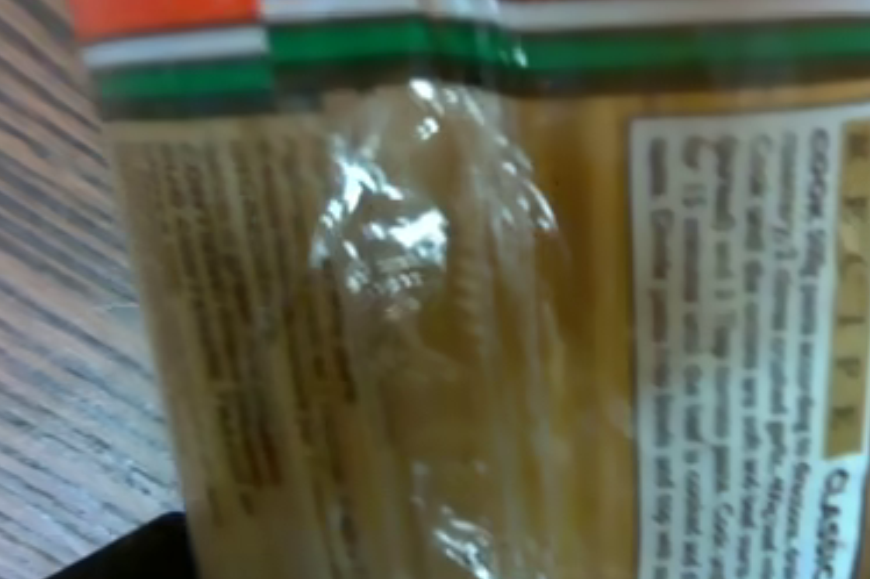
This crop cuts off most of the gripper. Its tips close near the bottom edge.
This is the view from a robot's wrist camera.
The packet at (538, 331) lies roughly 4.6 centimetres from the fingertips.
